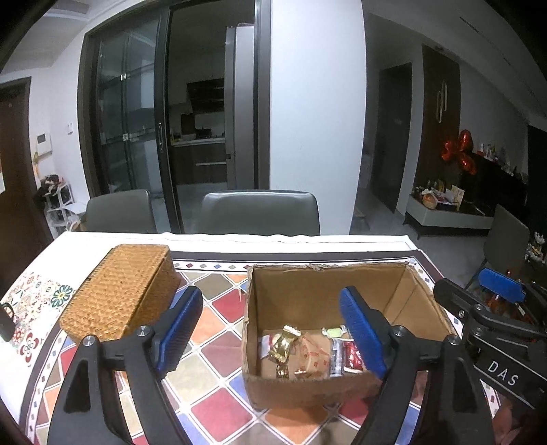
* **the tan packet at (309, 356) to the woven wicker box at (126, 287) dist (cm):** 30.9
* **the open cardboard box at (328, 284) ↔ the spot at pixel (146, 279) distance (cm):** 29.2
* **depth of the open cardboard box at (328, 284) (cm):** 27.1
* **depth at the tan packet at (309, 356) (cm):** 24.7
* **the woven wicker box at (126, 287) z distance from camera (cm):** 28.6
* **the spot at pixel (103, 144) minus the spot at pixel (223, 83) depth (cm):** -137.6
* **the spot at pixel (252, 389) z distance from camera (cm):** 14.8
